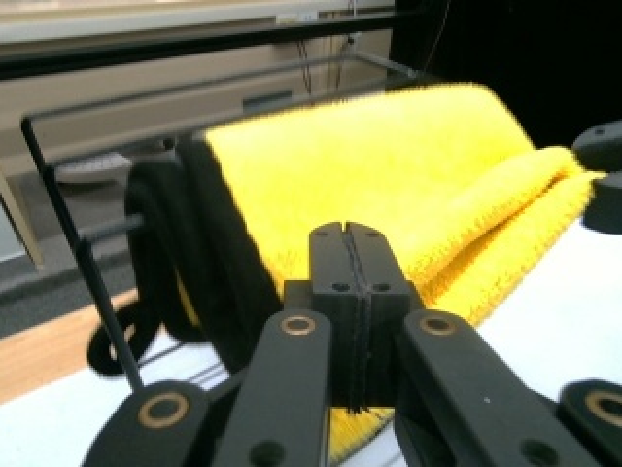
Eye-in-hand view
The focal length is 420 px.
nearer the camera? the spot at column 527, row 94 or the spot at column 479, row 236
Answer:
spot at column 479, row 236
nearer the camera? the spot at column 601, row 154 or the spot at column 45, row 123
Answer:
spot at column 601, row 154
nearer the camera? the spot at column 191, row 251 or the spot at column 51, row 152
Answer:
spot at column 191, row 251
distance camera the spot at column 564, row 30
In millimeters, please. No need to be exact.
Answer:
1233
